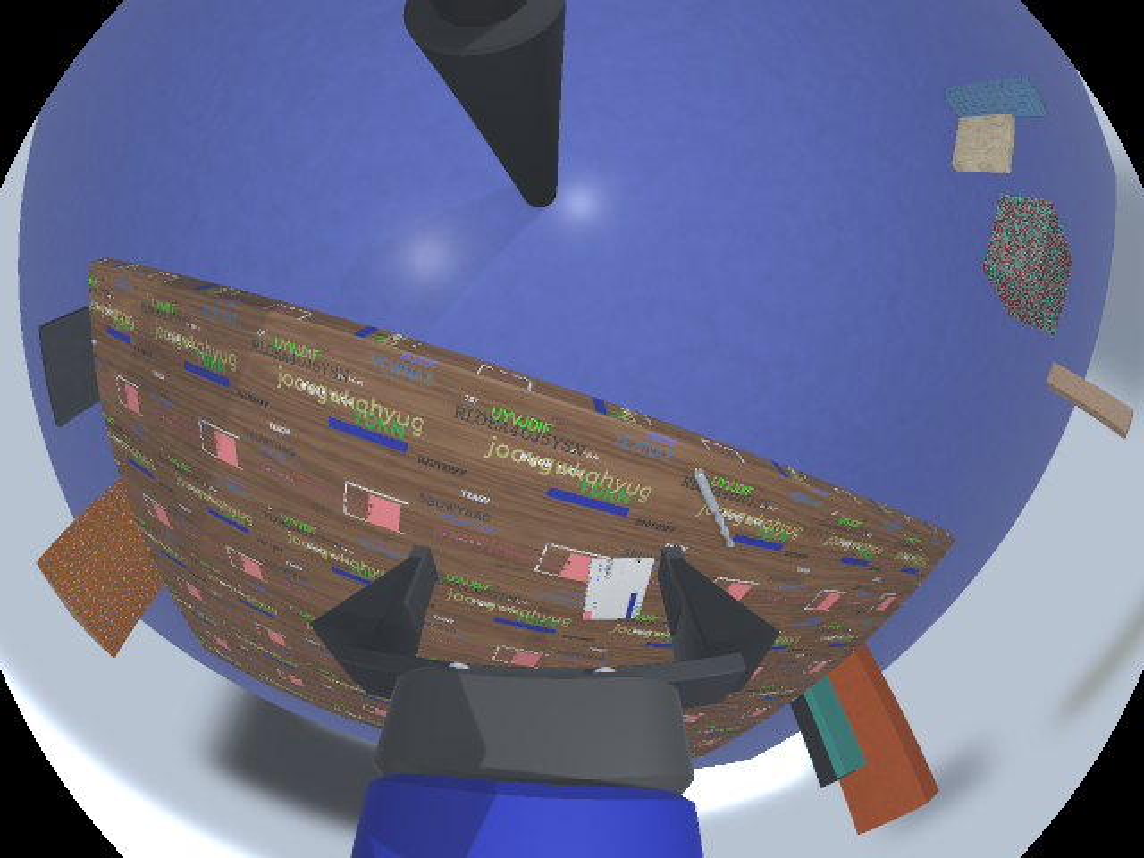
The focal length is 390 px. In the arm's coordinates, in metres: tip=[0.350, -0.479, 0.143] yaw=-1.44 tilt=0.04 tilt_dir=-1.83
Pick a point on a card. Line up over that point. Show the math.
Card: at (615, 587)
Spot straight below the gripper: (548, 417)
Error right in the image ≈ 0.051 m
Error up in the image ≈ -0.163 m
Image right, in the arm's axes = (cos(yaw), sin(yaw)) = (cos(-1.44), sin(-1.44)) = (0.130, -0.991)
Image up, in the arm's axes = (-sin(yaw), cos(yaw)) = (0.991, 0.130)
Move = error right · image right + error up · image up = 0.051 · (0.130, -0.991) + (-0.163) · (0.991, 0.130) = (-0.155, -0.072) m
New position = tip + move = (0.350, -0.479) + (-0.155, -0.072) = (0.195, -0.551) m
Length of the move = √((-0.155)² + (-0.072)²) = 0.171 m
Lined up before moving (within 0.02 m)? 0.171 ≥ 0.02, so no
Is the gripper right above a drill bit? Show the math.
Drill bit: at (712, 504)
Spot straight below the gripper: (548, 417)
Error right in the image ≈ 0.118 m
Error up in the image ≈ -0.071 m
Image right, in the arm's axes = (cos(yaw), sin(yaw)) = (cos(-1.44), sin(-1.44)) = (0.130, -0.991)
Image up, in the arm's axes = (-sin(yaw), cos(yaw)) = (0.991, 0.130)
Move = error right · image right + error up · image up = 0.118 · (0.130, -0.991) + (-0.071) · (0.991, 0.130) = (-0.055, -0.126) m
New position = tip + move = (0.350, -0.479) + (-0.055, -0.126) = (0.295, -0.605) m
Length of the move = √((-0.055)² + (-0.126)²) = 0.137 m
Lined up (within 0.02 m)? 0.137 ≥ 0.02, so no
